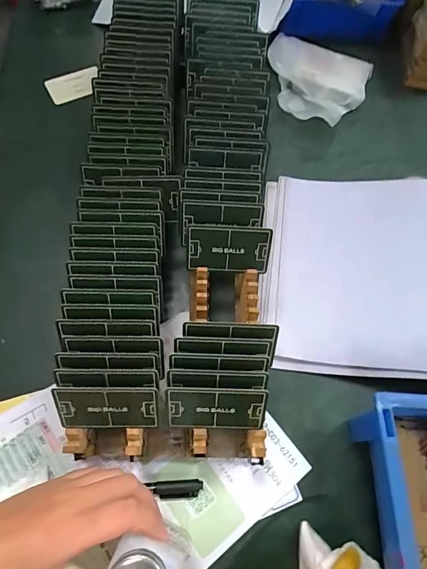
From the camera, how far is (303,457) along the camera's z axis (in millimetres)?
385

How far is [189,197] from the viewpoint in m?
0.38

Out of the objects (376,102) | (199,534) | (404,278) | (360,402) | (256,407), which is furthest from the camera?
(376,102)

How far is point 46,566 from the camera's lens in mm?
245

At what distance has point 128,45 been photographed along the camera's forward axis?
482 mm

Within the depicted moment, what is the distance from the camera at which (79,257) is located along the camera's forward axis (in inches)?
13.81

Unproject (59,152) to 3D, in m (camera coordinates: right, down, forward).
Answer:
(-0.212, -0.182, 0.519)

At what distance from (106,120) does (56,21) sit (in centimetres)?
38.5

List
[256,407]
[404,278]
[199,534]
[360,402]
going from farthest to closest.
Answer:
[404,278], [360,402], [199,534], [256,407]

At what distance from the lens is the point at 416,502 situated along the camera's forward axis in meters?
0.35

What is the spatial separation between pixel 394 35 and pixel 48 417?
76.4 centimetres

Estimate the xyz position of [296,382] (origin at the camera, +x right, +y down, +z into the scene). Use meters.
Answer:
(0.093, 0.109, 0.420)

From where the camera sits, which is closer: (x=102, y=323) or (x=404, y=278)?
(x=102, y=323)

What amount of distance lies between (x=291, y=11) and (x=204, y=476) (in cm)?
66.8

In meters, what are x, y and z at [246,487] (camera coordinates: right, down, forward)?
(0.033, 0.201, 0.375)

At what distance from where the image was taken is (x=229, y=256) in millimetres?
385

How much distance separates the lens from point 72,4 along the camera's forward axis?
0.65 meters

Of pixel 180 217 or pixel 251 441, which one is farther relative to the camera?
pixel 180 217

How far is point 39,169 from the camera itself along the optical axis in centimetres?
51.8

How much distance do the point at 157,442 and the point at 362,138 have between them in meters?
0.50

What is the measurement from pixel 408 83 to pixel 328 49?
140 millimetres

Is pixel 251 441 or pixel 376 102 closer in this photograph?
pixel 251 441

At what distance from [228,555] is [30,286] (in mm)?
346
